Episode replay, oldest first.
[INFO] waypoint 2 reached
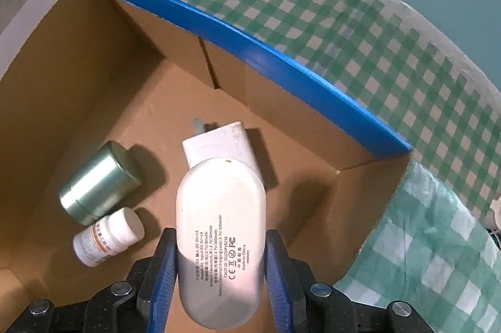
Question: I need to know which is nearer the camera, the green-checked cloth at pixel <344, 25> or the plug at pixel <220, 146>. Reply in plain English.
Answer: It looks like the plug is nearer.

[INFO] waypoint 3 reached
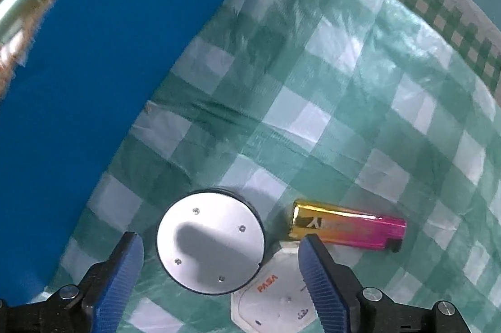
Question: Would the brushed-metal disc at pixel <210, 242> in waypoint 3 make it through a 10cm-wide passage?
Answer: yes

